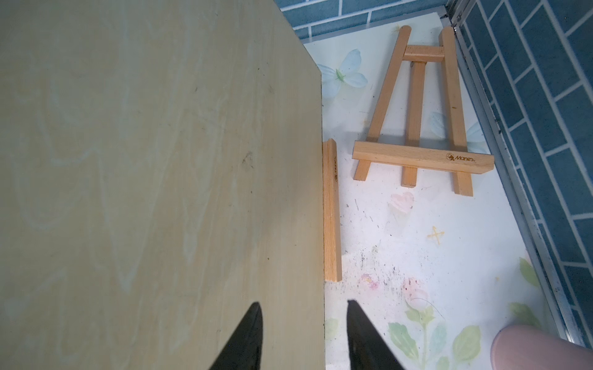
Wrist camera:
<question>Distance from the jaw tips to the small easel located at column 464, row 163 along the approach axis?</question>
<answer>About 0.225 m, forward only.</answer>
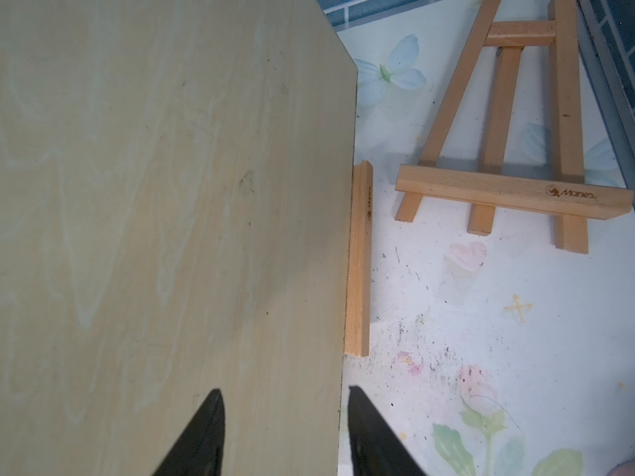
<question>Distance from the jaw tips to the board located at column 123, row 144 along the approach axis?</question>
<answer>About 0.059 m, forward only.</answer>
